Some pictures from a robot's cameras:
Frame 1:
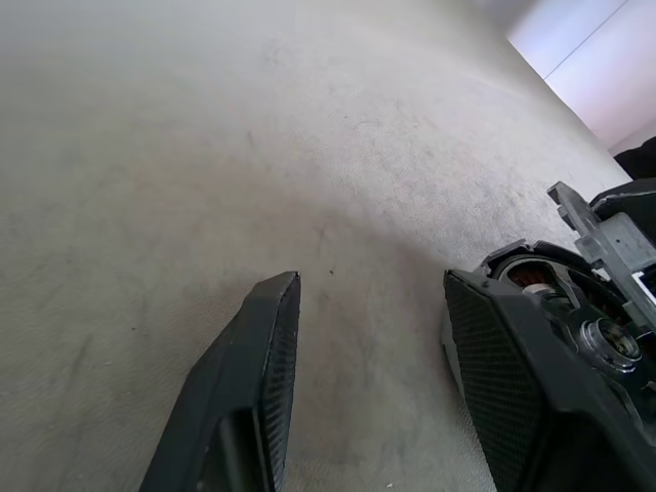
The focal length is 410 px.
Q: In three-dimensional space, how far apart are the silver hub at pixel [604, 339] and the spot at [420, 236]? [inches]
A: 2.9 in
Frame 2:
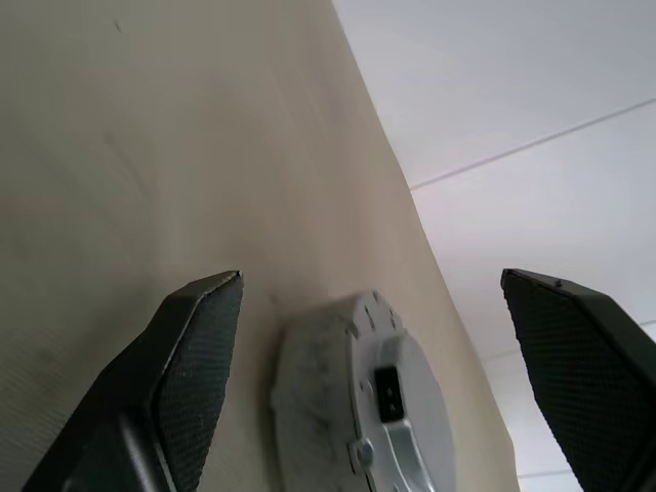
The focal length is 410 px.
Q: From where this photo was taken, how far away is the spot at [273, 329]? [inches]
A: 6.2 in
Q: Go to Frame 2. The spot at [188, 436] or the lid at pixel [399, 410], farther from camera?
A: the lid at pixel [399, 410]
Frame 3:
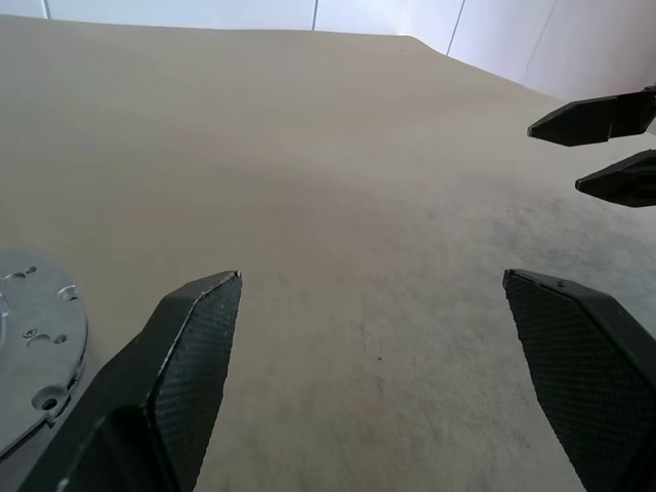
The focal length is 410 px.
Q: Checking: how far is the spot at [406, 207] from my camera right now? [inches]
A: 10.3 in
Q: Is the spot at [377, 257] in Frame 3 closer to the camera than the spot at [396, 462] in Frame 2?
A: no
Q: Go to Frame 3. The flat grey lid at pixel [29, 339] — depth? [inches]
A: 4.8 in
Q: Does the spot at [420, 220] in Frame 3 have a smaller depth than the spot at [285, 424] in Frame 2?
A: no
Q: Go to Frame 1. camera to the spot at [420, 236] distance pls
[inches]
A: 6.7 in
